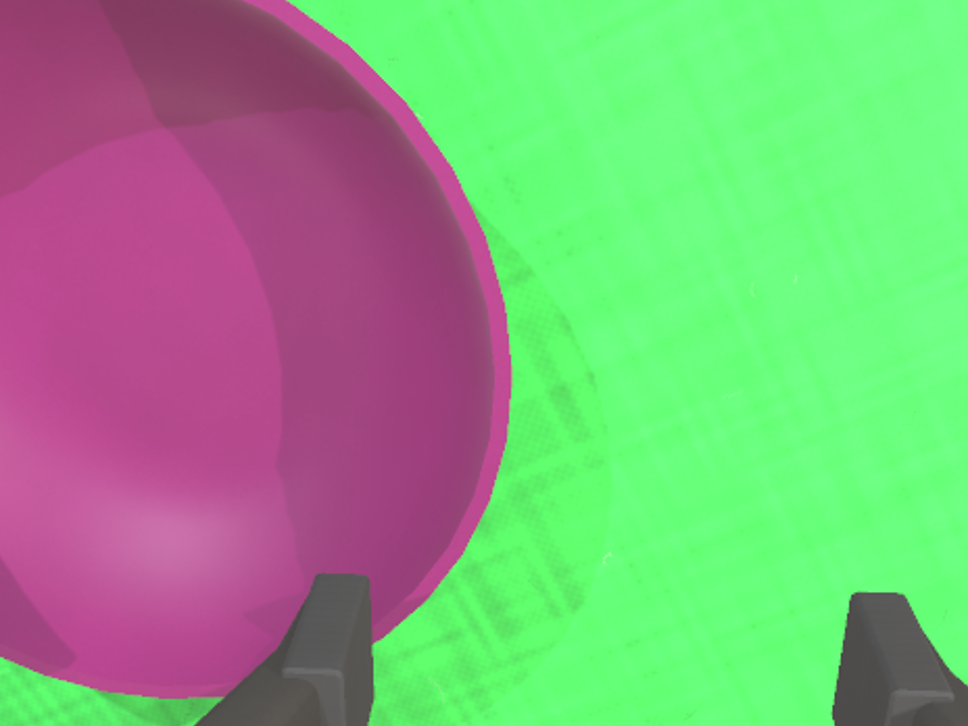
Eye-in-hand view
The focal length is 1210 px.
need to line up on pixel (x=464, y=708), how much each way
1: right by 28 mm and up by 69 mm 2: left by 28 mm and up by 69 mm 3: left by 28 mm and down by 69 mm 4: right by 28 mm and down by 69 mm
3: left by 28 mm and down by 69 mm

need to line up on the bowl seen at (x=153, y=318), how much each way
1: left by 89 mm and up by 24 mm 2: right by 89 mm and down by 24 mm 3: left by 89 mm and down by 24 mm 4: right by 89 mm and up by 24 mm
1: left by 89 mm and up by 24 mm

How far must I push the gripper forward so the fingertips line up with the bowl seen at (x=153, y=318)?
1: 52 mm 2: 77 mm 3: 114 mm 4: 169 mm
2: 77 mm

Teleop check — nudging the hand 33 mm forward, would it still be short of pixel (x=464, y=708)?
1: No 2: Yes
2: Yes

